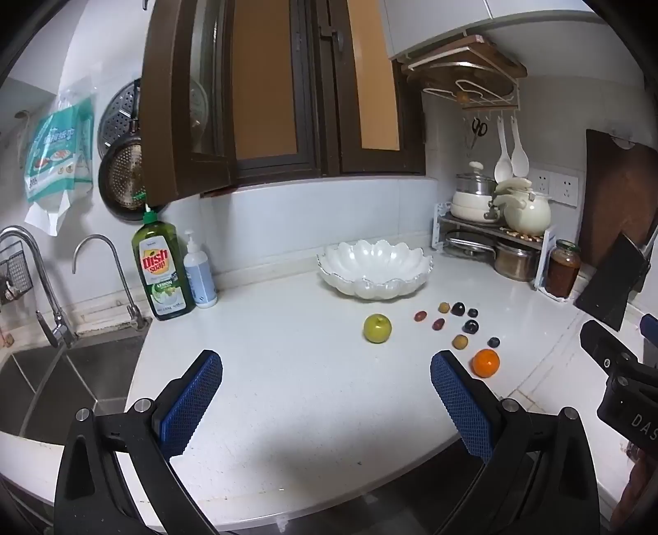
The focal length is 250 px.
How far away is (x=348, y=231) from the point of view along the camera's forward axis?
746 millimetres

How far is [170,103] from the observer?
0.782 feet

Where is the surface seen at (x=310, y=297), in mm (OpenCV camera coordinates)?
(-37, 41, 585)

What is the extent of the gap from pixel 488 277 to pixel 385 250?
31.7 centimetres

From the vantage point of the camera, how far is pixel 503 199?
54.8cm

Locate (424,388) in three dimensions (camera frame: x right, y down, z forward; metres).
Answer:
(0.139, 0.154, 0.314)

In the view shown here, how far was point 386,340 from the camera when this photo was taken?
0.421m

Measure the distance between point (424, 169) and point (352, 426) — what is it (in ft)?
2.916

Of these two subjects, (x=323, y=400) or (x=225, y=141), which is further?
(x=225, y=141)

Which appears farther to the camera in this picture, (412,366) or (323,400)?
(412,366)

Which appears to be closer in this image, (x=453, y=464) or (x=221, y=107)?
(x=453, y=464)

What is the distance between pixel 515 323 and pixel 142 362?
0.753 meters

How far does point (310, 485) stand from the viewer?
0.653 feet

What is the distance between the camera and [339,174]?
73.5 cm

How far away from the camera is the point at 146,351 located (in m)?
0.403

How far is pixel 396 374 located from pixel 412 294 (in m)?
0.261

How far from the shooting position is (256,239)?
0.647m
